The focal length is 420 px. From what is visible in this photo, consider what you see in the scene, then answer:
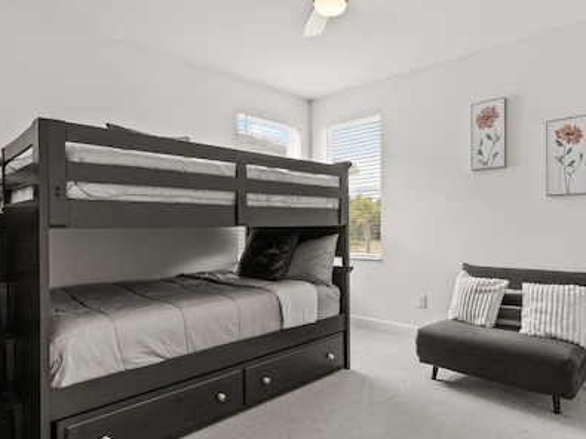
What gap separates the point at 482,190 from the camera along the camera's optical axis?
342 cm

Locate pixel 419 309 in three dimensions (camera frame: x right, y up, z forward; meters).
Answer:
(1.21, -0.86, 3.88)

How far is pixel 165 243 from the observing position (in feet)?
12.4

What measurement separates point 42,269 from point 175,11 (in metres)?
2.00

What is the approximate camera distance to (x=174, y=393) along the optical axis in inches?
89.3

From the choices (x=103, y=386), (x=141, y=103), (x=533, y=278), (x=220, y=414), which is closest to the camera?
(x=103, y=386)

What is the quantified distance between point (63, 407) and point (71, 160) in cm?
107

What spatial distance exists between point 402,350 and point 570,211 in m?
1.77

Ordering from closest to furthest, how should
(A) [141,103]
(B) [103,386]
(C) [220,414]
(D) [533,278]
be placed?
(B) [103,386], (C) [220,414], (D) [533,278], (A) [141,103]

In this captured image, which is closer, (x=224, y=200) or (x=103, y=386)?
(x=103, y=386)

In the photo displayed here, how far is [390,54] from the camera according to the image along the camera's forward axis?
3598 mm

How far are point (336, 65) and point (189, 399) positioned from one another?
9.94 feet

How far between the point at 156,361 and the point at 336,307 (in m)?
1.39

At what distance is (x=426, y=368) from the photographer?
3098 millimetres

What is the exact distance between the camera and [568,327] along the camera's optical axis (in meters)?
2.43

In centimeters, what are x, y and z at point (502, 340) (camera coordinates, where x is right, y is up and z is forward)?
(131, -76, 246)

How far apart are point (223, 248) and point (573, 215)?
302 centimetres

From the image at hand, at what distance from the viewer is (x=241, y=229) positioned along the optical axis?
4.29m

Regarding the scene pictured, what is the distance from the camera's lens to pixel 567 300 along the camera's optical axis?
98.9 inches

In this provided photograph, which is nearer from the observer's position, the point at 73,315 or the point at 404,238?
the point at 73,315

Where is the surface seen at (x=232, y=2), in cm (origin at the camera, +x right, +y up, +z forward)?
(-38, 142, 290)

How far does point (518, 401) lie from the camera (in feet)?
8.00

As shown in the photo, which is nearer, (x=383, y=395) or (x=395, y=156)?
(x=383, y=395)
